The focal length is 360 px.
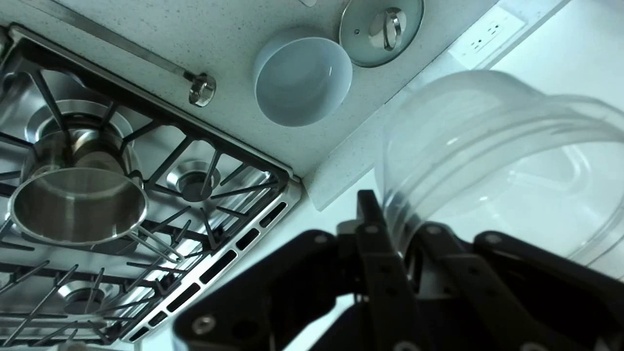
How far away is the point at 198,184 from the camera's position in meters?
0.759

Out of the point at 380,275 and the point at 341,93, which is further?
the point at 341,93

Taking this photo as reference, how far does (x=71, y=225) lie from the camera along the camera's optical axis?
0.580 meters

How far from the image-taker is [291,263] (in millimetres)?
108

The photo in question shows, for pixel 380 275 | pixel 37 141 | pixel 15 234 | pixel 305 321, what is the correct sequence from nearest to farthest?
pixel 380 275, pixel 305 321, pixel 37 141, pixel 15 234

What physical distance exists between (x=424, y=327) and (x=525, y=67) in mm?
730

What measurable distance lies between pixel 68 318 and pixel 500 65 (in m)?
1.152

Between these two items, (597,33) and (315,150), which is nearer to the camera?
(597,33)

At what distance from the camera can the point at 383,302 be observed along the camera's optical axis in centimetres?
8.5

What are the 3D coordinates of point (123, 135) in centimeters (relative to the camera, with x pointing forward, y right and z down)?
(59.2, -31.7, -6.8)

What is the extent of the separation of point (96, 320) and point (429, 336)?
3.682ft

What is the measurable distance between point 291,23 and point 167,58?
0.206 meters

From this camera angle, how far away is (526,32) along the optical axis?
2.197 ft

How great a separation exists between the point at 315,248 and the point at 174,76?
556mm

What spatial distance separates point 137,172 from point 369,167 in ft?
1.530

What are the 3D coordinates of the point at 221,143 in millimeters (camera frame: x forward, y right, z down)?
(687, -179, -65)

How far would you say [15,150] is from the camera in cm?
56.2

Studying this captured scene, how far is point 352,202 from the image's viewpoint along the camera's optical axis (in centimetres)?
81.3

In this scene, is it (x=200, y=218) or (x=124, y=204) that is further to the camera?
(x=200, y=218)

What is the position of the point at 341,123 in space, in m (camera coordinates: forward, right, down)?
(0.811, 0.060, -0.121)

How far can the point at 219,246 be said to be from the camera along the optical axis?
89.6 cm

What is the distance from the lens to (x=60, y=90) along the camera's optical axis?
531 mm

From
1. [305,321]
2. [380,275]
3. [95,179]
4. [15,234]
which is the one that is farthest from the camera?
[15,234]
